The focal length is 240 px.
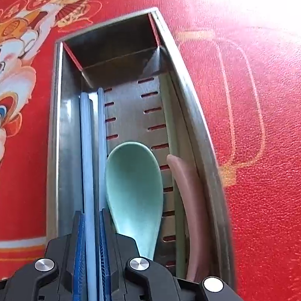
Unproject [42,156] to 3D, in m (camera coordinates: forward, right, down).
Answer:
(0.186, -0.092, 0.005)

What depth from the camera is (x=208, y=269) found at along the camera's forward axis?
0.112 m

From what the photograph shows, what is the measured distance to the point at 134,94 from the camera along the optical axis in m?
0.193

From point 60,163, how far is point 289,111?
0.572 feet

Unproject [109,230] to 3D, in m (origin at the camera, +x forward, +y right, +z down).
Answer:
(0.098, -0.017, 0.035)

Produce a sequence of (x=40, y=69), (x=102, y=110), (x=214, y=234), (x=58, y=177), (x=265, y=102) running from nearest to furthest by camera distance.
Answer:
(x=214, y=234)
(x=58, y=177)
(x=265, y=102)
(x=102, y=110)
(x=40, y=69)

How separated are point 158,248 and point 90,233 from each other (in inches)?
1.87

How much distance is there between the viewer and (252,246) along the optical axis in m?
0.132

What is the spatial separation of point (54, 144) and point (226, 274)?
4.81 inches

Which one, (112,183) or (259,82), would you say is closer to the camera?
(112,183)

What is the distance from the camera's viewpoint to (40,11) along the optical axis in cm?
30.5

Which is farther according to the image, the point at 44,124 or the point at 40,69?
the point at 40,69

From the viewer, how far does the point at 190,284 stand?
74mm

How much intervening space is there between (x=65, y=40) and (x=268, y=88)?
178 millimetres

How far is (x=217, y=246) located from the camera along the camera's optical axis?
0.332ft

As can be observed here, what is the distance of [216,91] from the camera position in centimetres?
18.2

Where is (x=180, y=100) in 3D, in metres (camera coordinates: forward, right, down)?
(0.163, 0.022, -0.035)

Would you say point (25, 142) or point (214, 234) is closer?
point (214, 234)

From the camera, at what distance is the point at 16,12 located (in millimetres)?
334

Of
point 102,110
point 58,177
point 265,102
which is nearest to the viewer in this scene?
point 58,177

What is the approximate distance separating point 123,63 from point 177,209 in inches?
5.55

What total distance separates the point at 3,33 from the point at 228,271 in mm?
434

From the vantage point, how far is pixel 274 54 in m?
0.188
